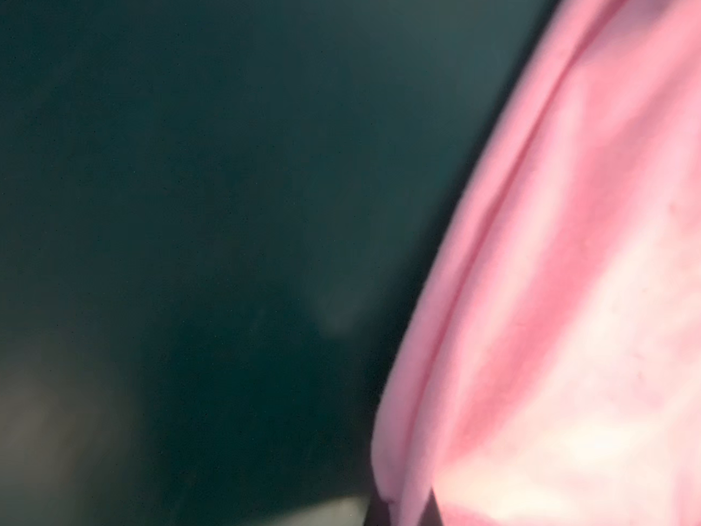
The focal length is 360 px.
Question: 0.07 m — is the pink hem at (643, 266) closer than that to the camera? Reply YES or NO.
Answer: NO

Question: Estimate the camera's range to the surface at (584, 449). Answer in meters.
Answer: It's about 0.106 m away.

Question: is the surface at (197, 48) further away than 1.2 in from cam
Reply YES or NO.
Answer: YES

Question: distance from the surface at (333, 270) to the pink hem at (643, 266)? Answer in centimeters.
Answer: It comes to 8.8 cm.

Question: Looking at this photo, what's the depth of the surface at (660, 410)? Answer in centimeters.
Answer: Its depth is about 11.1 cm.

